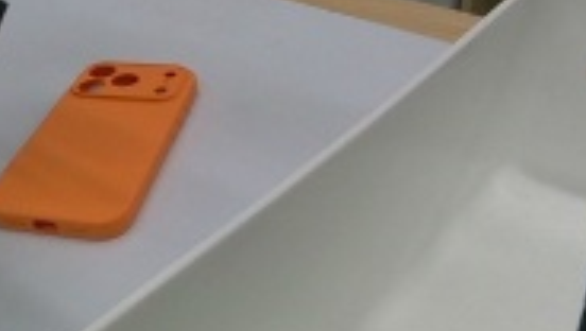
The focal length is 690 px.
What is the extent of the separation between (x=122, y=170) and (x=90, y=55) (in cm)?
16.1

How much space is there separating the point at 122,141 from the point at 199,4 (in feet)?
0.694

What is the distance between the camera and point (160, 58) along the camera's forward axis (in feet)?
1.504

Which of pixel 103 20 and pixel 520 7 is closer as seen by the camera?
pixel 520 7

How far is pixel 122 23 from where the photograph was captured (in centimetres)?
50.6

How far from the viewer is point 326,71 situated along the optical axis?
0.438 m

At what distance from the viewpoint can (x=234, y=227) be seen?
170mm

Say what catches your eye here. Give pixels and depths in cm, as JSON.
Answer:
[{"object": "orange phone case", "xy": [93, 151], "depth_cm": 34.7}, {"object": "long white bin", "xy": [208, 281], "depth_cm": 16.8}]

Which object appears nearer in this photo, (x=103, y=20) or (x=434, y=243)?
(x=434, y=243)

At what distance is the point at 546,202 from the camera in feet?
1.075

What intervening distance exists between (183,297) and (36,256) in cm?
16.1

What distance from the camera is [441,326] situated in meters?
0.266

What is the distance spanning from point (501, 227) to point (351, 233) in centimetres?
11.0

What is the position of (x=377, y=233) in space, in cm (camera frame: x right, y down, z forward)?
(2.8, 2.4, 24.6)

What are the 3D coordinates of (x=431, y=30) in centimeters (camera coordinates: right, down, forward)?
(9.9, -10.0, 53.3)

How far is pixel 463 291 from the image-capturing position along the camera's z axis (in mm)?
282

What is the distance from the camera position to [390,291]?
10.68 inches

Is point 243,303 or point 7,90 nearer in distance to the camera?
point 243,303
